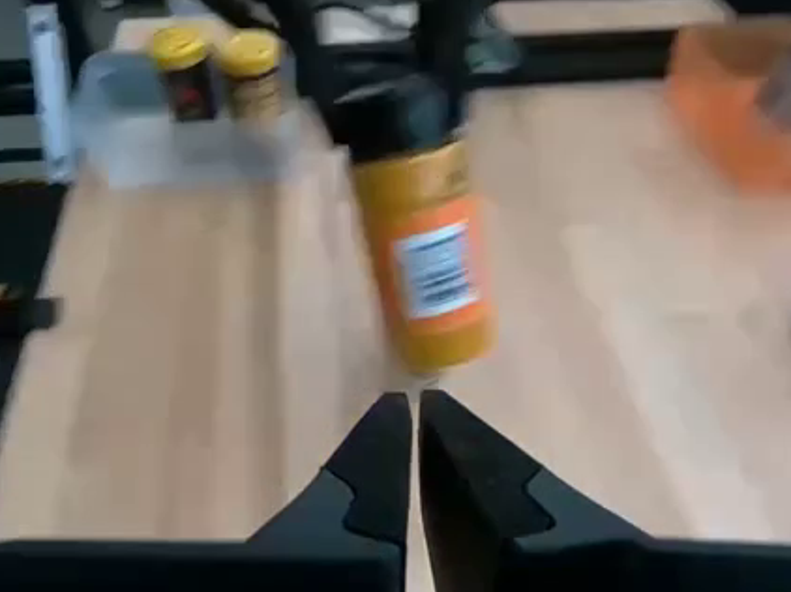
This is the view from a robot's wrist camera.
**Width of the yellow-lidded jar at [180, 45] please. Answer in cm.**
Probably around 3.9 cm.

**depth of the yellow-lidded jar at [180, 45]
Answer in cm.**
46.9 cm.

